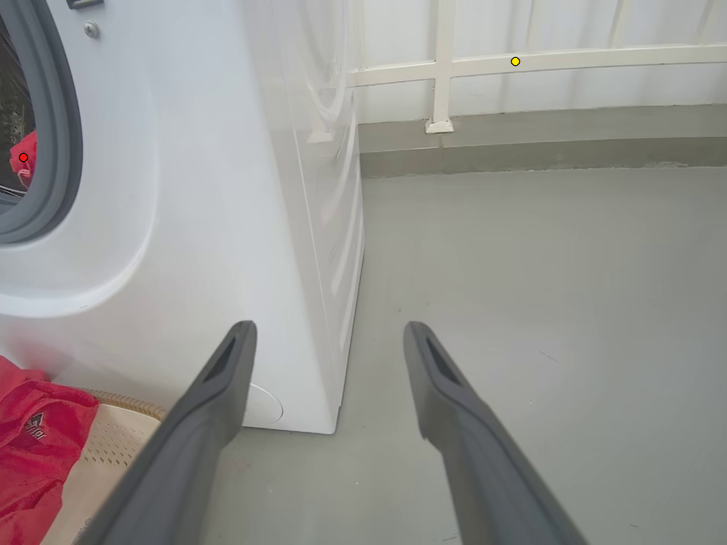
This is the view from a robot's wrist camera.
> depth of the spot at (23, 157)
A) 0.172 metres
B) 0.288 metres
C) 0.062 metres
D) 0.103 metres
B
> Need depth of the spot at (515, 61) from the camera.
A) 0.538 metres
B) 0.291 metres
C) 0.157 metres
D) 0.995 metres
D
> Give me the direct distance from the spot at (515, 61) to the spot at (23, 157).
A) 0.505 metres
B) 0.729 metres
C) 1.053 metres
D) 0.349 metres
C
